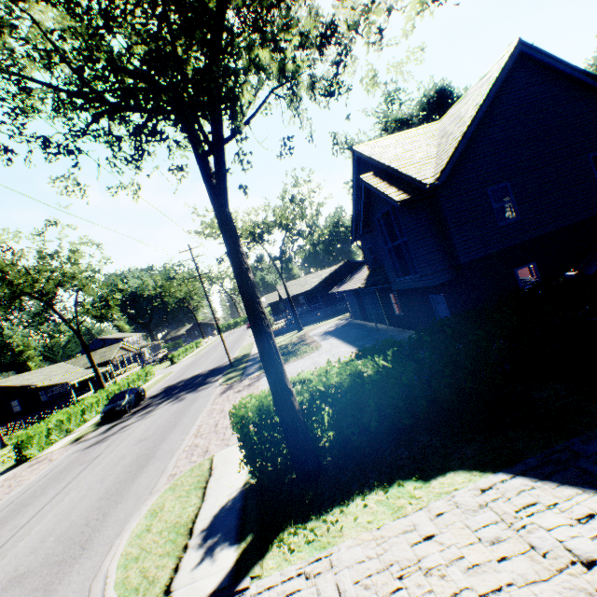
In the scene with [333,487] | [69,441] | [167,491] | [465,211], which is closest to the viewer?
[333,487]

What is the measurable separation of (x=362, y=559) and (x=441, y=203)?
11836 millimetres

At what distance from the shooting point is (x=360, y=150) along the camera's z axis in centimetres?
1641

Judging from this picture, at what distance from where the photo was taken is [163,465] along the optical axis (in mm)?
11570

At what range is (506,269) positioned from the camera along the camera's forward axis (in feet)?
40.5

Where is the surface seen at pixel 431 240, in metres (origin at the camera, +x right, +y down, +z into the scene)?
(5.61, -2.46, 12.60)

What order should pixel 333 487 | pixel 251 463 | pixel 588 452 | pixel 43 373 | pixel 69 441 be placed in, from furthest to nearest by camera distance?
pixel 43 373
pixel 69 441
pixel 251 463
pixel 333 487
pixel 588 452

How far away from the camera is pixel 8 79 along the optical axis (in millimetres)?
6820

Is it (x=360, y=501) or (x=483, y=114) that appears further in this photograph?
(x=483, y=114)

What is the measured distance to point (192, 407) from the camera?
18.7m

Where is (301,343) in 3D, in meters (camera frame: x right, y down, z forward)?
(0.30, 4.22, 27.81)

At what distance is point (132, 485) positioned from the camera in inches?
424

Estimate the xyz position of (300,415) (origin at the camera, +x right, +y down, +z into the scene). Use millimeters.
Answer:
(60, 3012, 7680)

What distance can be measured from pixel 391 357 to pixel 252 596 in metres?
5.76

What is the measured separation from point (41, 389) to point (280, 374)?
4710cm

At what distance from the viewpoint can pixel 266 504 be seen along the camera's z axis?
7.24 meters

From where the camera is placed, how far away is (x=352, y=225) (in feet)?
69.4

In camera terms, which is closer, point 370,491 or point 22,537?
point 370,491

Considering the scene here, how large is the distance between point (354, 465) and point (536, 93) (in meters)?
16.3

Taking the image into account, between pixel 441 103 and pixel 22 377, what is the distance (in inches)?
2772

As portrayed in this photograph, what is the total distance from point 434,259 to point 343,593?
37.1ft

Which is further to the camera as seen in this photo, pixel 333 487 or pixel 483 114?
pixel 483 114

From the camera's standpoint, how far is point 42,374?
44562 millimetres
